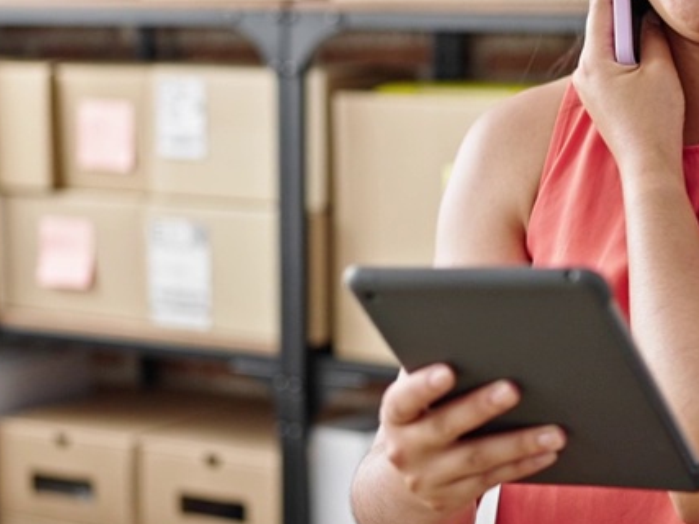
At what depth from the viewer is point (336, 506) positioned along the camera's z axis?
2764 mm

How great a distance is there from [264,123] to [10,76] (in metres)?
0.51

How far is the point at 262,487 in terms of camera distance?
285cm

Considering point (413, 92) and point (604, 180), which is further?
point (413, 92)

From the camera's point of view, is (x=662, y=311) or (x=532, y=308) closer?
(x=532, y=308)

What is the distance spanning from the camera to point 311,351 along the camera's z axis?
2.78m

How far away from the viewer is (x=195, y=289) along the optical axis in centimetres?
287

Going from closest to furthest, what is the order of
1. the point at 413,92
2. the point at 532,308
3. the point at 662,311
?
the point at 532,308 < the point at 662,311 < the point at 413,92

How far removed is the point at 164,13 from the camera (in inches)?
112

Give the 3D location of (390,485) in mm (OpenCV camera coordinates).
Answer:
(26, 137, 1105)

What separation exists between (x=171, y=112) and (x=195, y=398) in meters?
0.67

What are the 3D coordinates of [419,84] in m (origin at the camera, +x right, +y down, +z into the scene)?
(0.11, -0.28, 2.84)

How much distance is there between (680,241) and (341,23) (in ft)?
5.41

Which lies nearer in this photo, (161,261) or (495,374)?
(495,374)

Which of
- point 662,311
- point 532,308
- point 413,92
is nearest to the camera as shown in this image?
point 532,308

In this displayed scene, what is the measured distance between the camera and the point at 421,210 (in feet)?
8.67

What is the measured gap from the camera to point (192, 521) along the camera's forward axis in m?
2.92

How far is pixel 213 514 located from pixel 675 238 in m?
1.97

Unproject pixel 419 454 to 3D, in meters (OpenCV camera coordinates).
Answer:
(0.04, 0.11, 0.99)

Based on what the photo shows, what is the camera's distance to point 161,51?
3.41 metres

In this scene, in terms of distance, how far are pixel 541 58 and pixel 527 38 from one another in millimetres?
42

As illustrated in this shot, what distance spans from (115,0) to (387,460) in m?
1.91

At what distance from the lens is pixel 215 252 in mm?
2839
